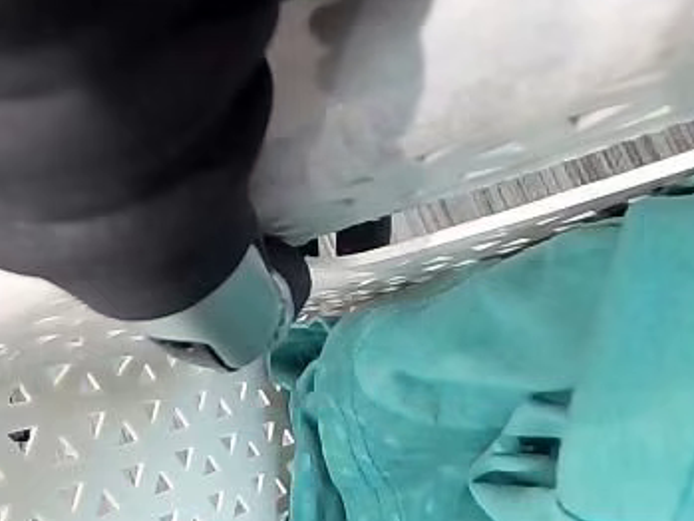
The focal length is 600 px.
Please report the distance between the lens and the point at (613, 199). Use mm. 135
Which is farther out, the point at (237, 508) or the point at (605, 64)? point at (237, 508)
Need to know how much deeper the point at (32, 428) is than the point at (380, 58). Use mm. 72
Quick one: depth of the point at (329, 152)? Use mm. 82
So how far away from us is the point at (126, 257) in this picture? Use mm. 68
